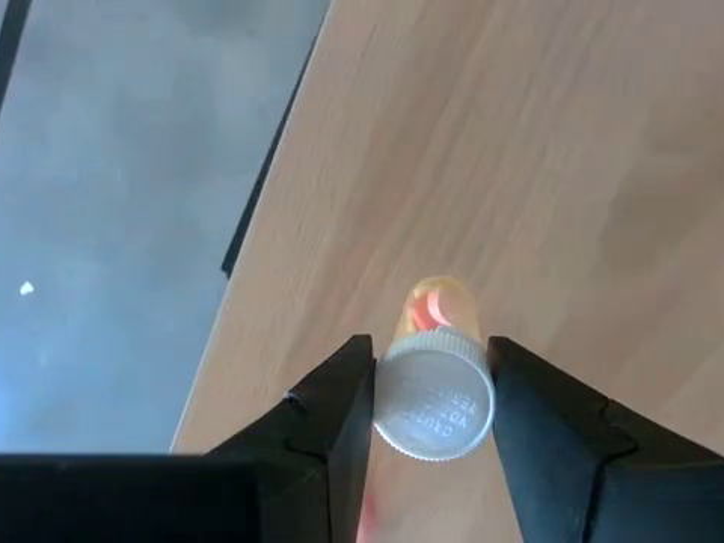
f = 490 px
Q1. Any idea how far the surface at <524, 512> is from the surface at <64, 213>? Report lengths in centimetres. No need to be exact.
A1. 152 cm

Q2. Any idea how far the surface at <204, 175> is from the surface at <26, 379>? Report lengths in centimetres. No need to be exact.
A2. 78 cm

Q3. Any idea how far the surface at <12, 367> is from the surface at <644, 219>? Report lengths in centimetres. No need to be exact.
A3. 168 cm

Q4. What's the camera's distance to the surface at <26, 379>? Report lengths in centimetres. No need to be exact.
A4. 141 cm

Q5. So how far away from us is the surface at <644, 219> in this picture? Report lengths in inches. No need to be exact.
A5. 6 in

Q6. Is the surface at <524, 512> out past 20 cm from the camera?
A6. no

